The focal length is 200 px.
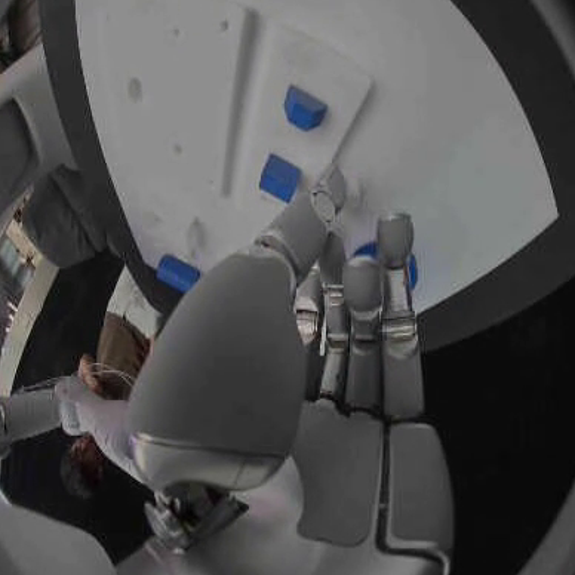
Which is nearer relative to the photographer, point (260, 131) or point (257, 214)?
point (260, 131)

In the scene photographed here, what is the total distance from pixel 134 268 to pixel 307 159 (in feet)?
1.60

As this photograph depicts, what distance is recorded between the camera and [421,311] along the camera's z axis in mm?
198

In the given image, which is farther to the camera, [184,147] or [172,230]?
[172,230]

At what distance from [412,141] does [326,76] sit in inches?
2.22

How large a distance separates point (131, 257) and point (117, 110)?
1.070 ft

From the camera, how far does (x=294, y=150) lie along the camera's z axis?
109 millimetres

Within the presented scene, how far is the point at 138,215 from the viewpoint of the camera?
218 millimetres

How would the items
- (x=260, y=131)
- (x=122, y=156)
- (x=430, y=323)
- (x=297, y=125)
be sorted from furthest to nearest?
(x=430, y=323), (x=122, y=156), (x=260, y=131), (x=297, y=125)

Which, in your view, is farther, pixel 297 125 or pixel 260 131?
pixel 260 131

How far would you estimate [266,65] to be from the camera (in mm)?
81

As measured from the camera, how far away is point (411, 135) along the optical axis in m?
0.09

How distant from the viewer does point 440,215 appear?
0.11m

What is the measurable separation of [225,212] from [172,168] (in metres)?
0.06

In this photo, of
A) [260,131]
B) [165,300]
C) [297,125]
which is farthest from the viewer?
[165,300]

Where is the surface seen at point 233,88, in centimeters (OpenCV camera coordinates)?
(-2.9, -8.9, 8.8)

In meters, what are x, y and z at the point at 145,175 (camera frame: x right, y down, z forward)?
(-0.142, -0.091, 0.158)

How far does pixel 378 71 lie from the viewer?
7.1 centimetres

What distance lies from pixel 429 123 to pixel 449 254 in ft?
0.30

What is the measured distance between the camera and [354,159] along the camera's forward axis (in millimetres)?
109

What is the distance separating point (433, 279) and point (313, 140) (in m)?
0.15

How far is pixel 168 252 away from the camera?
0.27m

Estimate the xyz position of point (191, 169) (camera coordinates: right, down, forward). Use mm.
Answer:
(-77, -77, 139)
